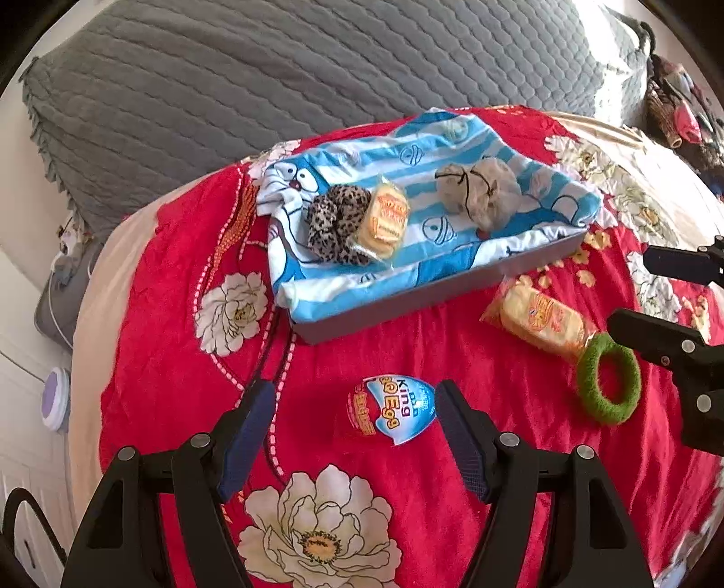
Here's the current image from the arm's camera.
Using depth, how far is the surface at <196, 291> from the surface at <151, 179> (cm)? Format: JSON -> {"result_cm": 40.0}
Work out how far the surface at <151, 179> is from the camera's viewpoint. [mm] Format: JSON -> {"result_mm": 426}
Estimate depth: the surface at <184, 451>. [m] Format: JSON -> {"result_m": 0.065}
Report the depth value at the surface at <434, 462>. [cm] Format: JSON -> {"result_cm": 17.4}
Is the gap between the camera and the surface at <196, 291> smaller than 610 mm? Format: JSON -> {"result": true}
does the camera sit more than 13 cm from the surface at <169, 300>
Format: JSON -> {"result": true}
